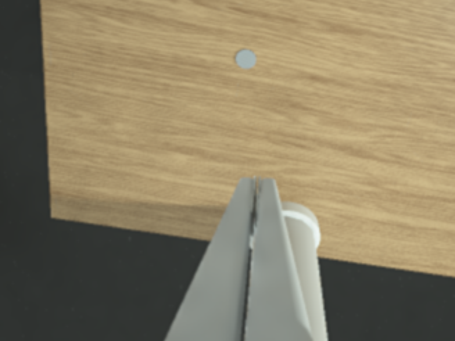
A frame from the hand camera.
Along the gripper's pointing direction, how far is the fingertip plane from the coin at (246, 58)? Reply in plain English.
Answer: To be level with the coin at (246, 58), the gripper must still advance 0.254 m.
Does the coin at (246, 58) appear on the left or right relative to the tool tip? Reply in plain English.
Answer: For alignment with the coin at (246, 58), the direction of travel is left.
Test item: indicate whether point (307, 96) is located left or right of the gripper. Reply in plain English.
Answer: The lateral correction needed for point (307, 96) is to the right.
